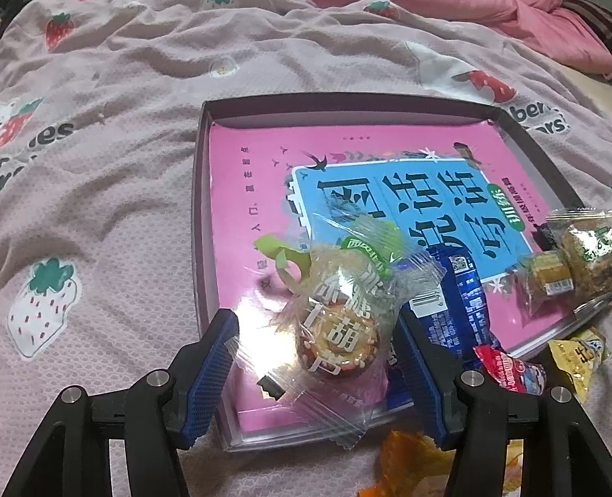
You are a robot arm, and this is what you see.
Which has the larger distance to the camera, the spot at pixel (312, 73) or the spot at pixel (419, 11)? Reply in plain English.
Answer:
Of the pair the spot at pixel (312, 73) and the spot at pixel (419, 11), the one farther out is the spot at pixel (419, 11).
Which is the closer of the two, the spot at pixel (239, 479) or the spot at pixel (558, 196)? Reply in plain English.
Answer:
Between the spot at pixel (239, 479) and the spot at pixel (558, 196), the one closer to the camera is the spot at pixel (239, 479).
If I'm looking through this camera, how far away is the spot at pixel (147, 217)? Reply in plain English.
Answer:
The camera sees the spot at pixel (147, 217) at a depth of 18.4 centimeters.
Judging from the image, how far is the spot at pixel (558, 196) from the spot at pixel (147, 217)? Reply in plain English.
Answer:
The actual distance between the spot at pixel (558, 196) and the spot at pixel (147, 217) is close to 34.0 centimeters.
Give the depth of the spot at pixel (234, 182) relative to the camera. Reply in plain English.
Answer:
Measured from the camera, the spot at pixel (234, 182) is 20.5 centimeters away.
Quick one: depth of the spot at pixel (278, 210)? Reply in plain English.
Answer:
The distance between the lens and the spot at pixel (278, 210) is 19.8 centimeters.
